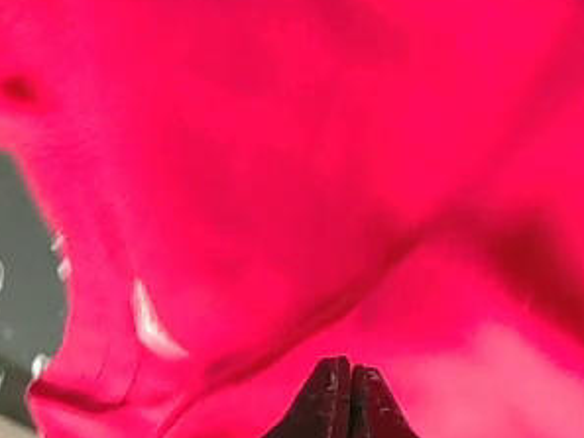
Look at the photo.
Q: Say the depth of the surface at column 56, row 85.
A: It's roughly 16.0 cm from the lens.
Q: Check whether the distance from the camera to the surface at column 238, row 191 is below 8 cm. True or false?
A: False
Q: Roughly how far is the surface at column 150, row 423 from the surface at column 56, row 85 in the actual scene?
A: Approximately 14.8 cm.
